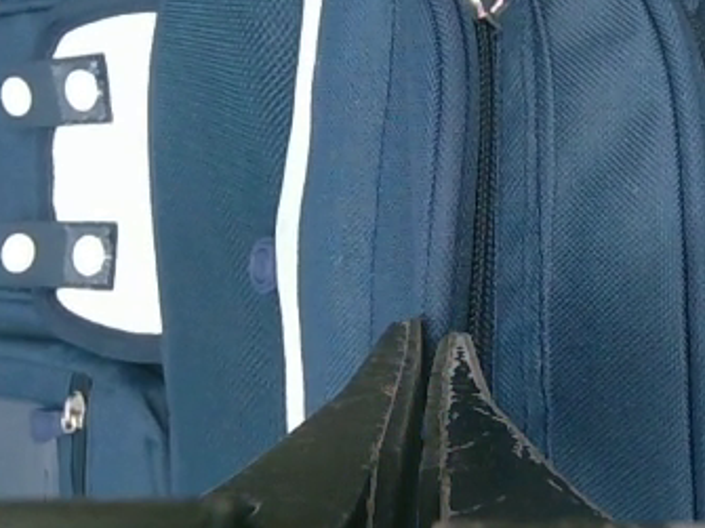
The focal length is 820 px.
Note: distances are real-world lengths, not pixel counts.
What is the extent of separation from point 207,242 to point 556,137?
0.297ft

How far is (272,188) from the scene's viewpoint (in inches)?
7.39

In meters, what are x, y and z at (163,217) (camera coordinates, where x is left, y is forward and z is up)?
(0.046, 0.211, 0.012)

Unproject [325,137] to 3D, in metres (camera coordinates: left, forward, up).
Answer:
(0.005, 0.174, 0.027)

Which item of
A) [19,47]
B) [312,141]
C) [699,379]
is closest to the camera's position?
[699,379]

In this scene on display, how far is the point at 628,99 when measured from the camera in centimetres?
14.9

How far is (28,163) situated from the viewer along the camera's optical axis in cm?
30.9

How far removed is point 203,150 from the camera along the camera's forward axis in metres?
0.201

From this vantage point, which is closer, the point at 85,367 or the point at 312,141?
the point at 312,141

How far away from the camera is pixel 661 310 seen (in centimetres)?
14.4

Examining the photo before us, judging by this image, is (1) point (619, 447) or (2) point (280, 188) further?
(2) point (280, 188)

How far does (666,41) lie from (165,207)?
126 mm

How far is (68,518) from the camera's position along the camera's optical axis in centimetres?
3.6

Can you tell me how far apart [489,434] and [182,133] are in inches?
5.31

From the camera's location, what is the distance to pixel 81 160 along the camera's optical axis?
29.6 cm

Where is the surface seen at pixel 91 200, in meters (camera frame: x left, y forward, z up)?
(0.088, 0.296, 0.022)

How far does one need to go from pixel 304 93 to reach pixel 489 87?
0.044 meters

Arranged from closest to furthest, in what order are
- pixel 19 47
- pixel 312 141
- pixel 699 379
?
pixel 699 379
pixel 312 141
pixel 19 47

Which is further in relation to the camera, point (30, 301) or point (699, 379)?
point (30, 301)

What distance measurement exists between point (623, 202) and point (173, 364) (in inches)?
4.59

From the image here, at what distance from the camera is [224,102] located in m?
0.195

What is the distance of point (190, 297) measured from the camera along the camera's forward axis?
20.6 cm
